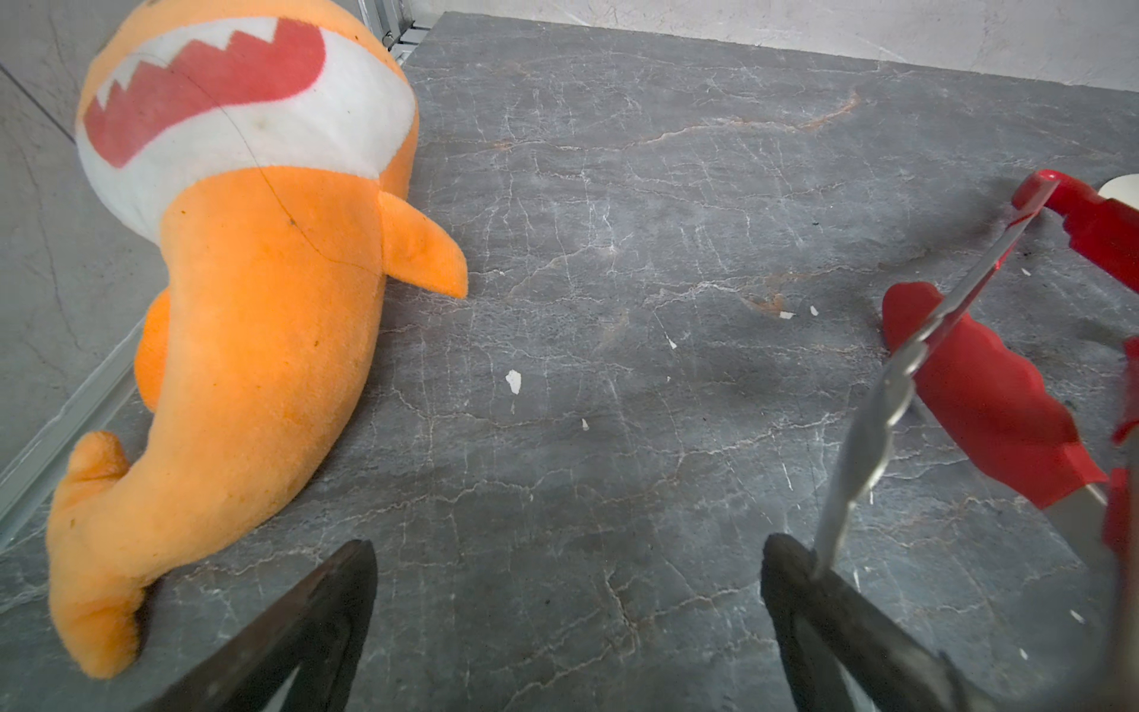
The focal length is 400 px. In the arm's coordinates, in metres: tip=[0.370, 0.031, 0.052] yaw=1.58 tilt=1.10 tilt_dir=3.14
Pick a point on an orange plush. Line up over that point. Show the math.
Orange plush: at (247, 309)
Where the gripper would land: (566, 588)
Gap right in the picture ≈ -0.095 m
Gap up in the picture ≈ 0.062 m
Picture right, in the arm's axes = (cos(yaw), sin(yaw)) = (cos(1.58), sin(1.58)) = (-0.009, 1.000)
Picture up, in the arm's axes = (-sin(yaw), cos(yaw)) = (-1.000, -0.009)
Move = gap right · picture right + gap up · picture up = -0.095 · (-0.009, 1.000) + 0.062 · (-1.000, -0.009) = (-0.061, -0.096) m
Goal = tip + move = (0.370, 0.031) + (-0.061, -0.096) = (0.309, -0.065) m
Distance to move = √((-0.061)² + (-0.096)²) = 0.114 m
Lined up before the move (within 0.02 m)? 0.114 ≥ 0.02, so no
